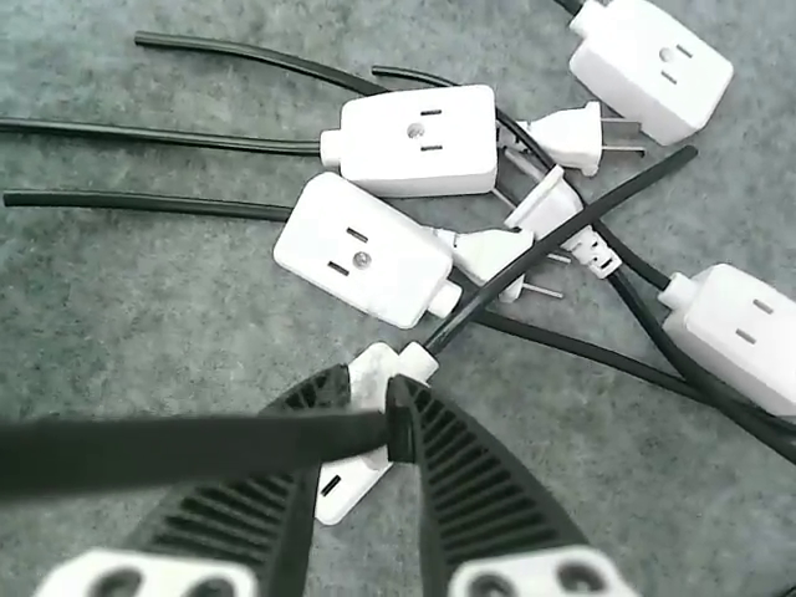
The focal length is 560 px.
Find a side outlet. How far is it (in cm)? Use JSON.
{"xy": [733, 323], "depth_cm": 17.0}
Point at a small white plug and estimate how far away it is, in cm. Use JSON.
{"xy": [401, 362], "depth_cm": 16.1}
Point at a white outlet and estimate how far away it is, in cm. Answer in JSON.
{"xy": [347, 484], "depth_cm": 16.2}
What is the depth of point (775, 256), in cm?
19.5
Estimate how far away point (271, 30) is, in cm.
19.6
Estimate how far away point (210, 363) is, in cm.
17.9
